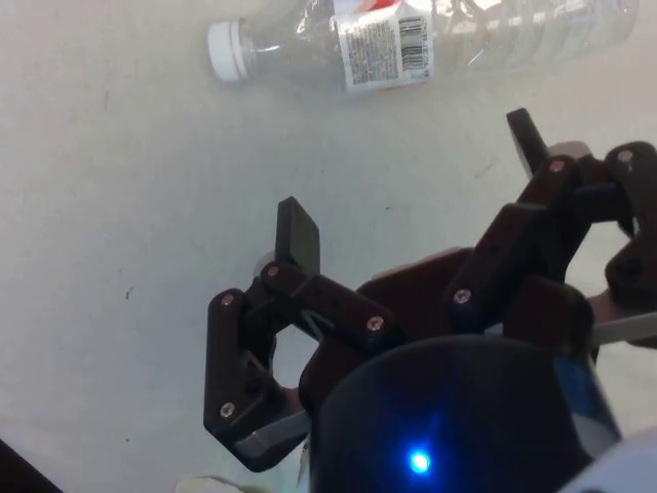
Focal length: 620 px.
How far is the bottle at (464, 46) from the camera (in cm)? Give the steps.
Physical size ≈ 21.2 cm
Endpoints: (208, 46), (604, 46)
Size in the image = 604 − 208 = 396 px
Distance = focal length × physical size ÷ size in the image = 620 × 21.2 ÷ 396 = 33.2 cm
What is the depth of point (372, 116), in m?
0.418
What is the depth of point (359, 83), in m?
0.339
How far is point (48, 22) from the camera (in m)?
0.373
